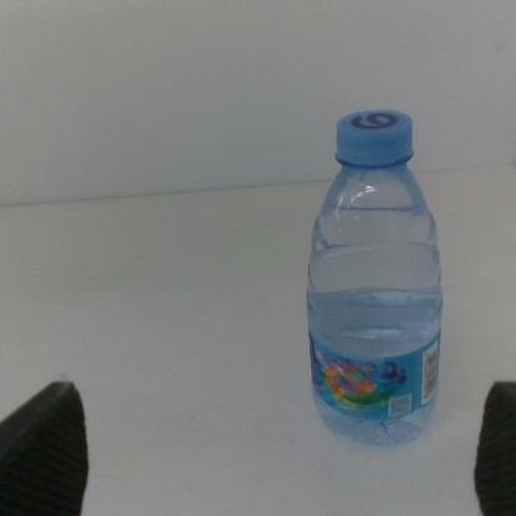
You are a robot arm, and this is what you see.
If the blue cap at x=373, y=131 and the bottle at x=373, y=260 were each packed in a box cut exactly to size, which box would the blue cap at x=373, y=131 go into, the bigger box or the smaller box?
the smaller box

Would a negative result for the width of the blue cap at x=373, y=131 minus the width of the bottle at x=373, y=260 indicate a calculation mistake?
no

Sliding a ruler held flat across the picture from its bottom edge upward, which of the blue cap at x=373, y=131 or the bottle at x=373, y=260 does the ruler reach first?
the bottle

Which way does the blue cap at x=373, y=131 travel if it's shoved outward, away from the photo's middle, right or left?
right

